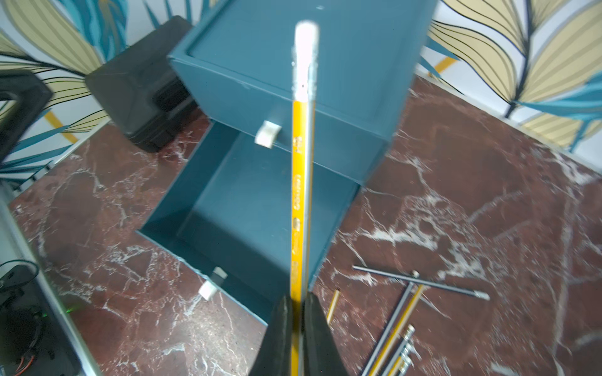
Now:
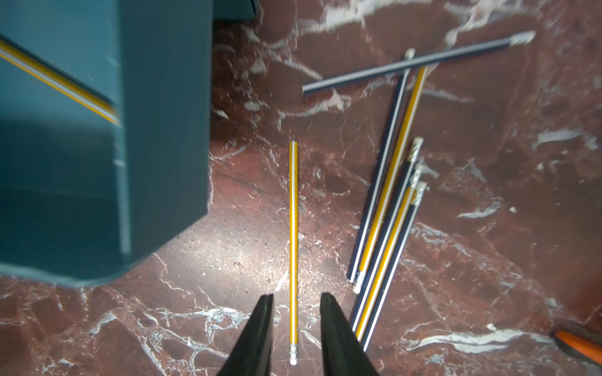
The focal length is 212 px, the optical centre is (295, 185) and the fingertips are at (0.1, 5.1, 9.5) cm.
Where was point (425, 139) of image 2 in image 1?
[416, 328]
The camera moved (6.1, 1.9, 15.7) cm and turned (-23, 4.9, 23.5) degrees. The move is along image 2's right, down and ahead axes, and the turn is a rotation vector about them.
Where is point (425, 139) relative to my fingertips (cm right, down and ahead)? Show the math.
In image 1: (416, 328)
Lens distortion: small, but non-square pixels can throw off triangulation
Depth: about 18.2 cm
Right of the camera: about 11.2 cm
Down from the camera: about -3.6 cm
From the fingertips = (right, down, depth) - fingertips = (11.2, -3.6, 18.2) - (0.1, 5.1, 9.5) = (11.1, -8.7, 8.7) cm
Between the fingers? no
